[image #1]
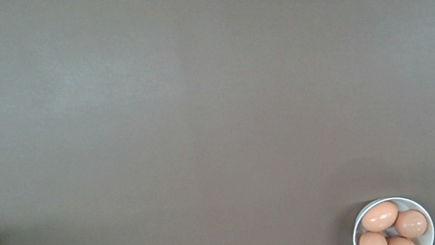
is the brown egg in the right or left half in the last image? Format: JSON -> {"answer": "right"}
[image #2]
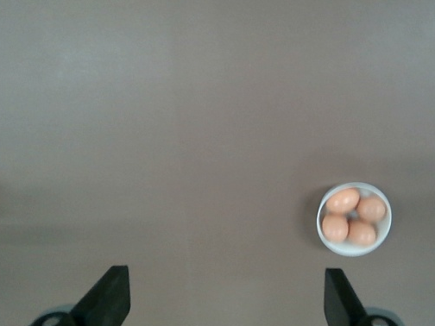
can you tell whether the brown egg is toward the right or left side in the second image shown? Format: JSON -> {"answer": "right"}
